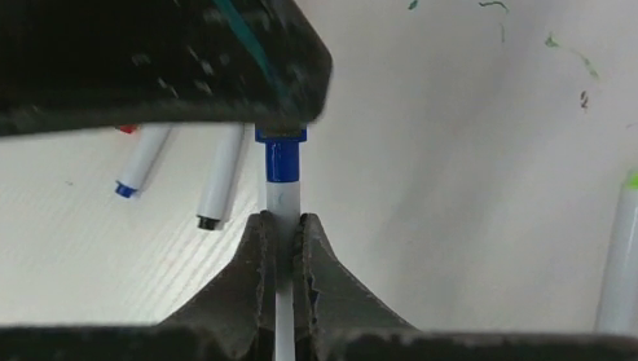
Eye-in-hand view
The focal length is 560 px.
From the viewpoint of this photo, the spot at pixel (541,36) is 213 millimetres away.
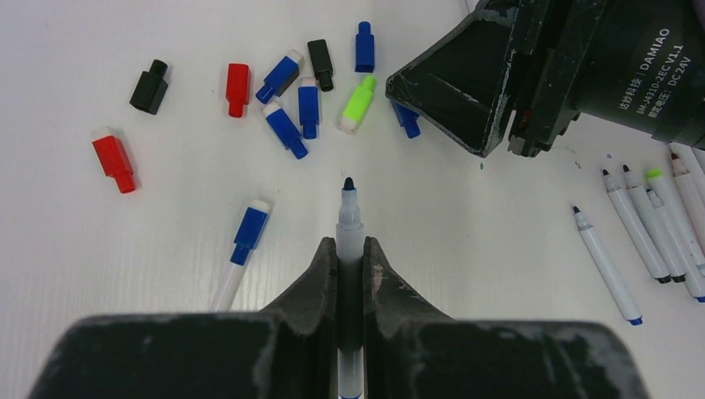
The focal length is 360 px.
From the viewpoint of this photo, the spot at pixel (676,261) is 244 millimetres away.
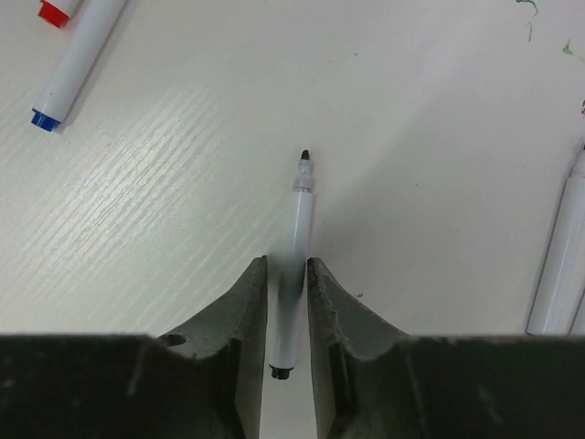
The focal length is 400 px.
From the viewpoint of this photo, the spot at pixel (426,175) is 159 millimetres away.
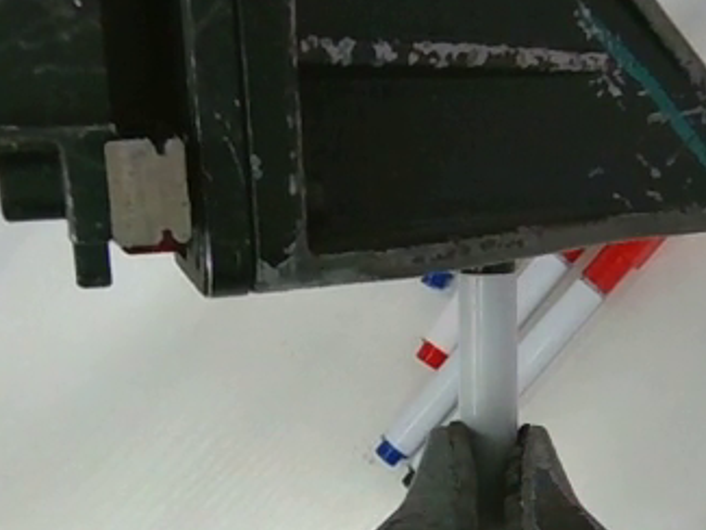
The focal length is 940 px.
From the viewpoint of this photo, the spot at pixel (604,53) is 122 millimetres away.
